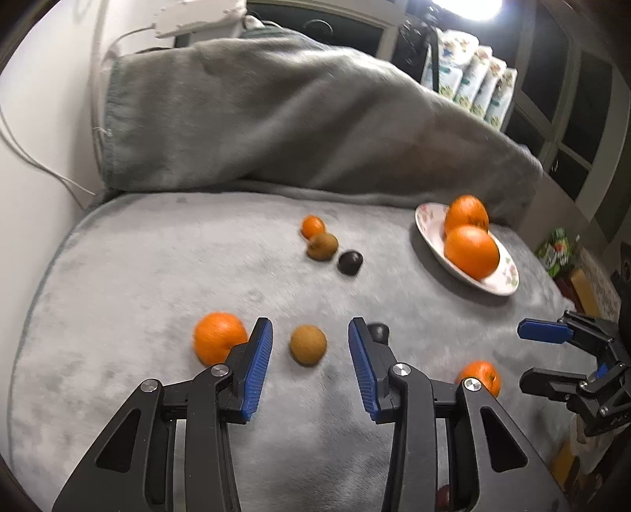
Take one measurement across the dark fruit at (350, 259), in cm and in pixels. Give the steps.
True span ≈ 2.4 cm
Edge pixels: (344, 274), (355, 251)
Apparent span = sqrt((355 - 344)^2 + (274 - 251)^2) = 25 px
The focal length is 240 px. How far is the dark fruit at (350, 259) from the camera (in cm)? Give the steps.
Depth = focal length * true span / apparent span = 240 * 2.4 / 25 = 23.0 cm
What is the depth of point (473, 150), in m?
0.31
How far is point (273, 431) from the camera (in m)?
0.12
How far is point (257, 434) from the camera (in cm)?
11.5
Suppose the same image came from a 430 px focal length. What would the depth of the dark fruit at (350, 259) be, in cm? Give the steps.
Depth = focal length * true span / apparent span = 430 * 2.4 / 25 = 41.3 cm
